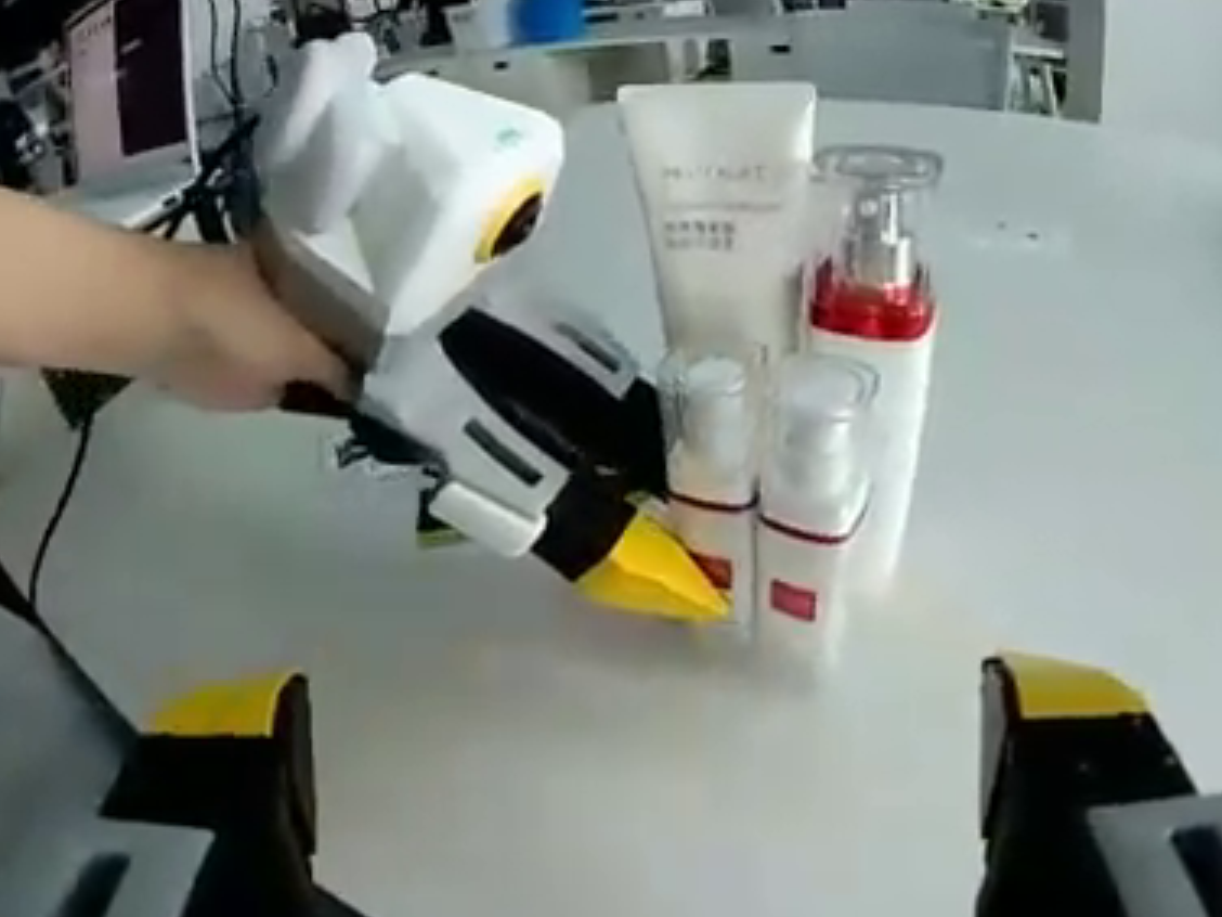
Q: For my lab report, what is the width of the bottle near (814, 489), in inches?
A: Approximately 1.1 inches
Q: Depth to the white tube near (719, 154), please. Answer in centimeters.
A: Approximately 19.6 centimeters
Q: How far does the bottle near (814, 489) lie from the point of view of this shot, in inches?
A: Approximately 6.8 inches
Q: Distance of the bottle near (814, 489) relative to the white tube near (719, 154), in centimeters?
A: Approximately 10.0 centimeters
